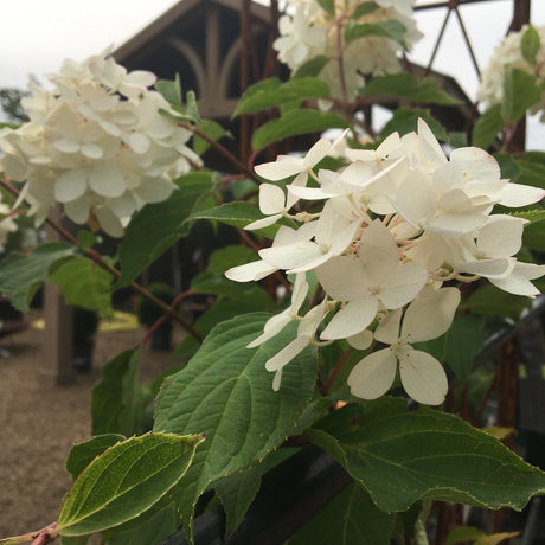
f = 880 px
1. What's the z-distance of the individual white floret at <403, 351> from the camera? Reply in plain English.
About 28.3 cm from the camera.
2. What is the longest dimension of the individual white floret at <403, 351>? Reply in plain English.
My estimate is 4.3 cm.
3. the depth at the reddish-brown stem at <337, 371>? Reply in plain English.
37.3 cm or so.
